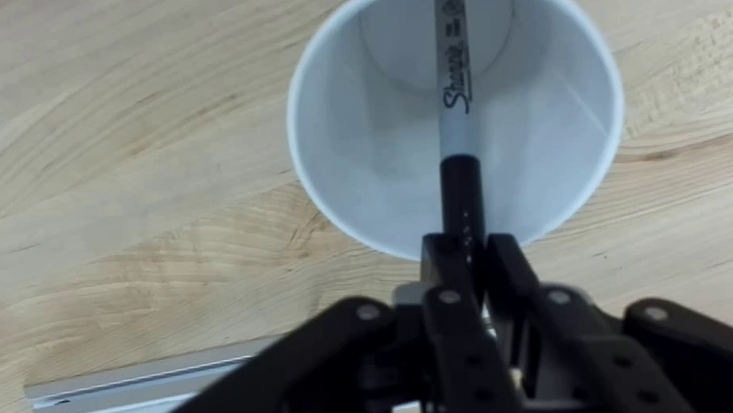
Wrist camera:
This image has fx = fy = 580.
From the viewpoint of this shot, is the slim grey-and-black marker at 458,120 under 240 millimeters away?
yes
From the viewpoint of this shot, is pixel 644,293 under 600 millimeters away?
yes
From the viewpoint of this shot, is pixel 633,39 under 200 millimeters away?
no
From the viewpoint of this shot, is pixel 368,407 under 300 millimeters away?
yes
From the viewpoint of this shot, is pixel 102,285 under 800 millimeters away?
yes
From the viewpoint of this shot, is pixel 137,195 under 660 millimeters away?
yes
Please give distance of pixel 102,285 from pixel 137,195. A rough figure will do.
66 millimeters
